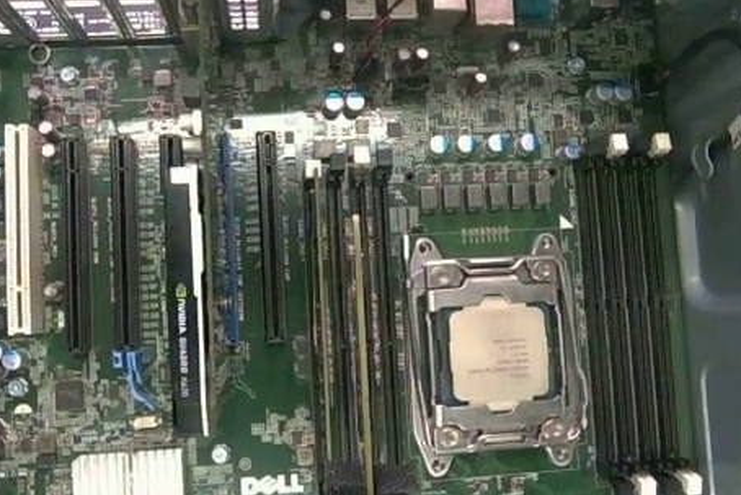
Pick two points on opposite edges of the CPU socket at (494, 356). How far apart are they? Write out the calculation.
Real size ≈ 8.3 cm
Opposite edges: (486, 258), (503, 450)
Size in the image = √((503 − 486)² + (450 − 258)²) = 193 px
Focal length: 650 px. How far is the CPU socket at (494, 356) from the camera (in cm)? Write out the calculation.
Depth = focal length × real size / size in the image = 650 × 8.3 / 193 = 28.0 cm
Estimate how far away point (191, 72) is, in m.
0.285
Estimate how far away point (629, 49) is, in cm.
30.4
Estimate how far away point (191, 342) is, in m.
0.207
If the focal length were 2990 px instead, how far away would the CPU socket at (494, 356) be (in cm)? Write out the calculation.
Depth = focal length × real size / size in the image = 2990 × 8.3 / 193 = 128.6 cm
